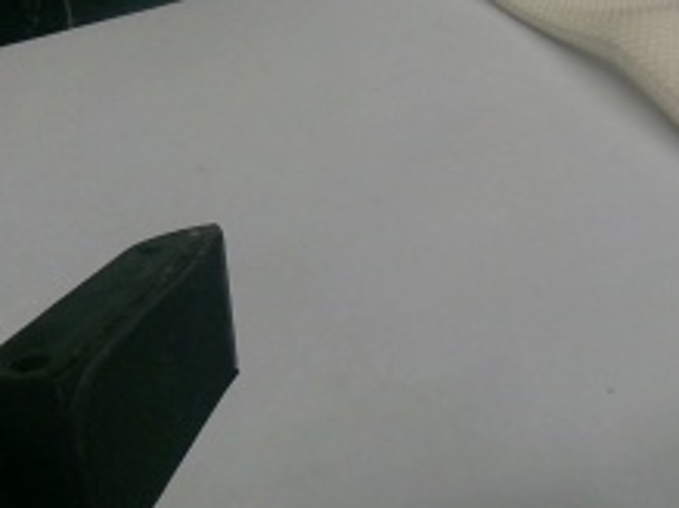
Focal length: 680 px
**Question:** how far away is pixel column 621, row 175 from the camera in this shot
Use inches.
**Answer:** 9.2 in.

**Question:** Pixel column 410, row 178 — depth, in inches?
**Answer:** Its depth is about 10.1 in.

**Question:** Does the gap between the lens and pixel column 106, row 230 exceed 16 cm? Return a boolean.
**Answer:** True

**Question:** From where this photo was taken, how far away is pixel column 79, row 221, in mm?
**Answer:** It's about 278 mm away.

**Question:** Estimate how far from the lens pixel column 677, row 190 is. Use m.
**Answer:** Pixel column 677, row 190 sits about 0.222 m away.

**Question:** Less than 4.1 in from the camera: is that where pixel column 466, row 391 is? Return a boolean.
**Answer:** False

